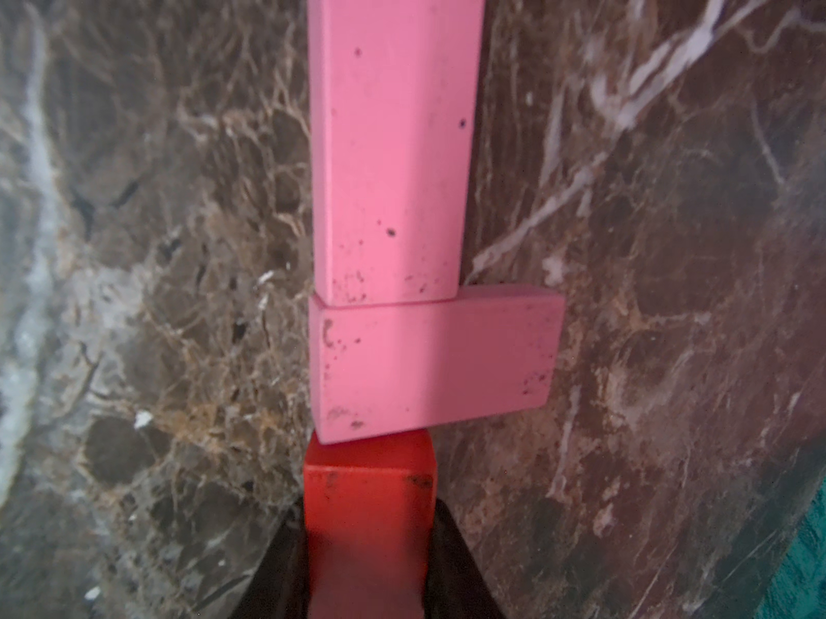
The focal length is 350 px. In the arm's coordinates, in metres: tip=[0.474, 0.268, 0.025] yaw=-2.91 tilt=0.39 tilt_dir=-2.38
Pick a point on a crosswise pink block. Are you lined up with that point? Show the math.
Crosswise pink block: pixel (434, 364)
Spot straight below the gripper: (364, 516)
Error right in the image ≈ 0.013 m
Error up in the image ≈ 0.043 m
Image right, in the arm's axes = (cos(yaw), sin(yaw)) = (cos(-2.91), sin(-2.91)) = (-0.973, -0.230)
Image up, in the arm's axes = (-sin(yaw), cos(yaw)) = (0.230, -0.973)
Move = error right × image right + error up × image up = 0.013 × (-0.973, -0.230) + 0.043 × (0.230, -0.973) = (-0.003, -0.045) m
Target = tip + move = (0.474, 0.268) + (-0.003, -0.045) = (0.471, 0.223) m
Length of the move = √((-0.003)² + (-0.045)²) = 0.045 m
Lined up (within 0.02 m)? 0.045 ≥ 0.02, so no
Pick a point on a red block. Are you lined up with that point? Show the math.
Red block: pixel (370, 481)
Spot straight below the gripper: (364, 516)
Error right in the image ≈ -0.004 m
Error up in the image ≈ 0.023 m
Image right, in the arm's axes = (cos(yaw), sin(yaw)) = (cos(-2.91), sin(-2.91)) = (-0.973, -0.230)
Image up, in the arm's axes = (-sin(yaw), cos(yaw)) = (0.230, -0.973)
Move = error right × image right + error up × image up = -0.004 × (-0.973, -0.230) + 0.023 × (0.230, -0.973) = (0.009, -0.021) m
Target = tip + move = (0.474, 0.268) + (0.009, -0.021) = (0.483, 0.247) m
Length of the move = √(0.009² + (-0.021)²) = 0.023 m
Lined up (within 0.02 m)? 0.023 ≥ 0.02, so no
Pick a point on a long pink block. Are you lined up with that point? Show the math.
Long pink block: pixel (397, 149)
Spot straight below the gripper: (364, 516)
Error right in the image ≈ 0.002 m
Error up in the image ≈ 0.085 m
Image right, in the arm's axes = (cos(yaw), sin(yaw)) = (cos(-2.91), sin(-2.91)) = (-0.973, -0.230)
Image up, in the arm's axes = (-sin(yaw), cos(yaw)) = (0.230, -0.973)
Move = error right × image right + error up × image up = 0.002 × (-0.973, -0.230) + 0.085 × (0.230, -0.973) = (0.018, -0.083) m
Target = tip + move = (0.474, 0.268) + (0.018, -0.083) = (0.492, 0.185) m
Length of the move = √(0.018² + (-0.083)²) = 0.085 m
Lined up (within 0.02 m)? 0.085 ≥ 0.02, so no
